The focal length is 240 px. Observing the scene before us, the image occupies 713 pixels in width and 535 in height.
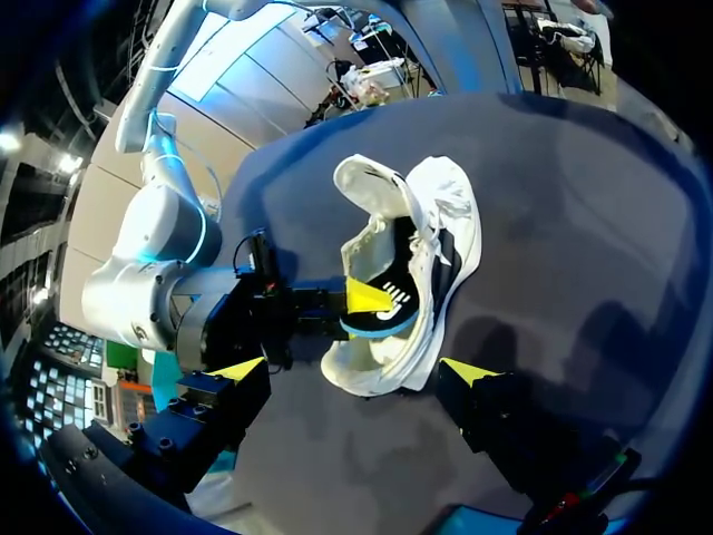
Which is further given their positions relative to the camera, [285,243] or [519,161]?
[285,243]

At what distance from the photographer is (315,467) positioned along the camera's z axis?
268 mm

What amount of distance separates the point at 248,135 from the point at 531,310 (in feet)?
7.72

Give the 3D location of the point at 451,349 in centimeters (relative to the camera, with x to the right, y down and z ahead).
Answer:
(10.7, 8.4, 23.5)

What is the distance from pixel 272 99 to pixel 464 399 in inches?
103.05

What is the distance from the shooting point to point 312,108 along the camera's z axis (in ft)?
7.22

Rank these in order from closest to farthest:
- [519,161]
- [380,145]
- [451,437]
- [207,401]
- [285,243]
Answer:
[207,401] < [451,437] < [519,161] < [380,145] < [285,243]

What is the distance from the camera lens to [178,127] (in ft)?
4.05

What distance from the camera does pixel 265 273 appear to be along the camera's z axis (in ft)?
0.56

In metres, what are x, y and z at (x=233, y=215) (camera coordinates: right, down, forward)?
(-0.408, -0.194, 0.705)

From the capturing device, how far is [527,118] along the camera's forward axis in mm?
243

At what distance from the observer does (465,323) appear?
0.775 feet

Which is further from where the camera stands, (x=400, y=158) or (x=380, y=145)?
(x=380, y=145)

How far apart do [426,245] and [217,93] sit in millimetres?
2288

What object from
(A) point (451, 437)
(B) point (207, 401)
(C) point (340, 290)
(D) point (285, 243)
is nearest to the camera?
(B) point (207, 401)

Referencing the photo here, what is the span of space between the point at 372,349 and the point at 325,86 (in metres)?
3.09

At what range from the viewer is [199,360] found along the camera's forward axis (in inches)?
4.37

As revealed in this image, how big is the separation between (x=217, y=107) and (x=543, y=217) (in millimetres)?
2290

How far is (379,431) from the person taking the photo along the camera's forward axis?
245mm

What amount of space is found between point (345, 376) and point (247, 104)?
2405mm

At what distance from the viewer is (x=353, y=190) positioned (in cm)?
18.0

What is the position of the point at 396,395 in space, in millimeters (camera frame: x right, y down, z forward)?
(50, 145, 252)

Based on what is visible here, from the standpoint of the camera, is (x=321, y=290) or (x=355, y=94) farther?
(x=355, y=94)
